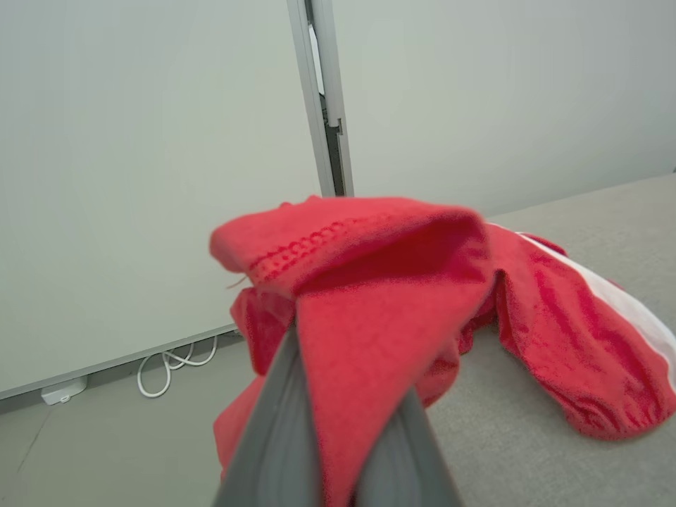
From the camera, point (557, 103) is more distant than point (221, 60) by 19.8 cm.
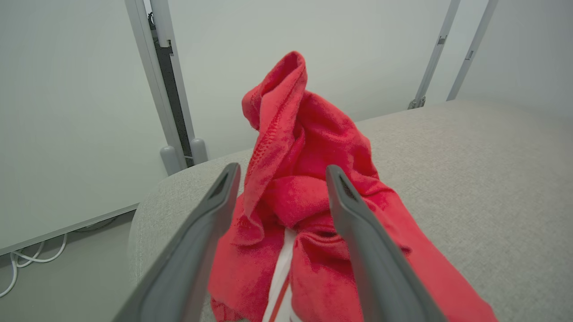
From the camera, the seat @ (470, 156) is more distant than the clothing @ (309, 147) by 22.7 cm.
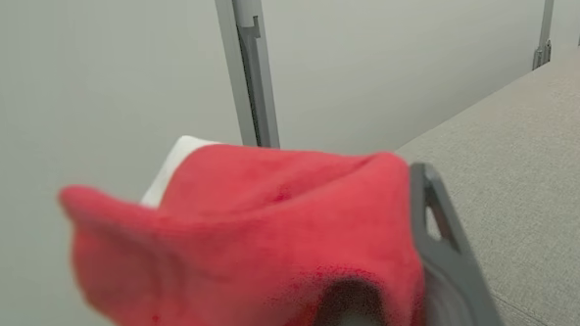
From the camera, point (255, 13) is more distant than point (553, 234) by 32.1 cm.
